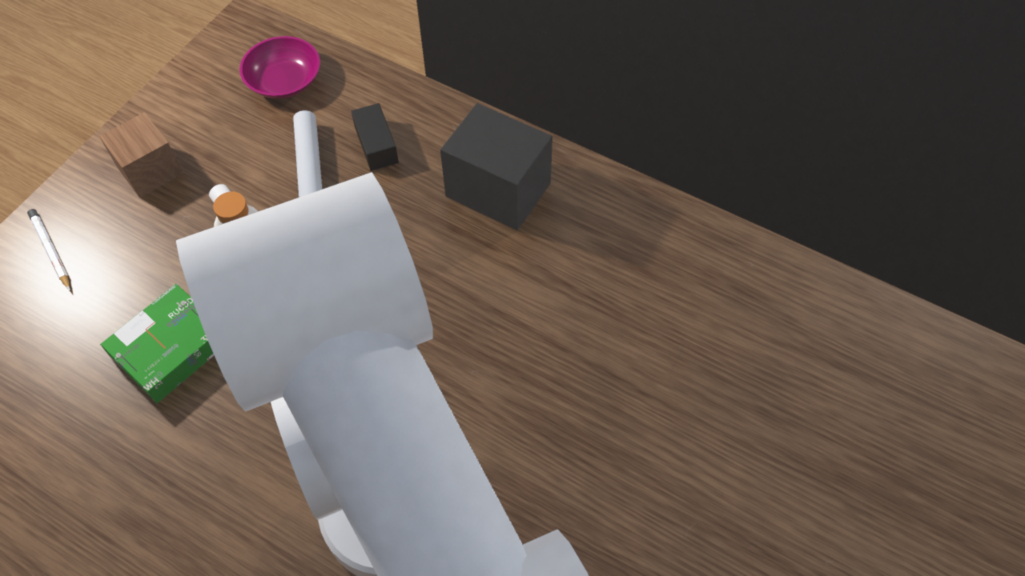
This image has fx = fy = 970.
**Question:** Planning a pinch grasp: is the bowl narrower than the 40 mm finger gap? Answer yes or no.
**Answer:** no

**Question:** Guess how far the bowl is from the lens. [millimetres]
**Answer:** I'd estimate 1134 mm.

